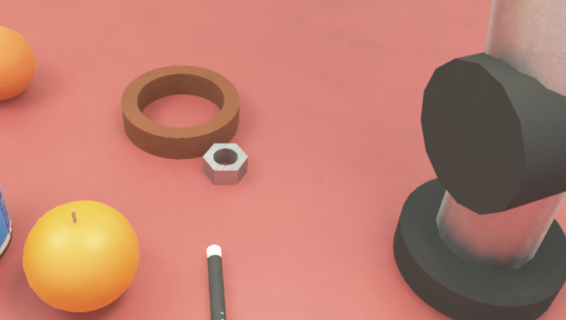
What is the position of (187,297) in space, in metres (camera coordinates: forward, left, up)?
(0.447, 0.066, -0.095)

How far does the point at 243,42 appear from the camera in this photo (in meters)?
0.68

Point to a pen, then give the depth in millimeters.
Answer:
(217, 299), 435 millimeters

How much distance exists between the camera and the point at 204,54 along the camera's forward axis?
66.1cm

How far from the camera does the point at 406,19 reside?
742 mm

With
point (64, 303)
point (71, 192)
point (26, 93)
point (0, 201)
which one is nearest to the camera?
point (64, 303)

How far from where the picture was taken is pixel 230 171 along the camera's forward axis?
1.696 ft

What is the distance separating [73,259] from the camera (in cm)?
38.9

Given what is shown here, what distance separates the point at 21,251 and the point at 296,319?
204 mm

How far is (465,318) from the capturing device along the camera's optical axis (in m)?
0.44

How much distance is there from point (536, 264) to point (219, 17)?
42.9 centimetres

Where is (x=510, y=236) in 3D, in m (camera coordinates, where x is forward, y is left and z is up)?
(0.416, -0.146, -0.049)

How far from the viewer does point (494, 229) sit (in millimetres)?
415

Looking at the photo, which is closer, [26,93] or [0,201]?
[0,201]

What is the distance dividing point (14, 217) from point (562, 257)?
39.9 cm

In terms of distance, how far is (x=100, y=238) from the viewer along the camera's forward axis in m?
0.40

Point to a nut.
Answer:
(224, 172)

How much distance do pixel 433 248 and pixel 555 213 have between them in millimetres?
82
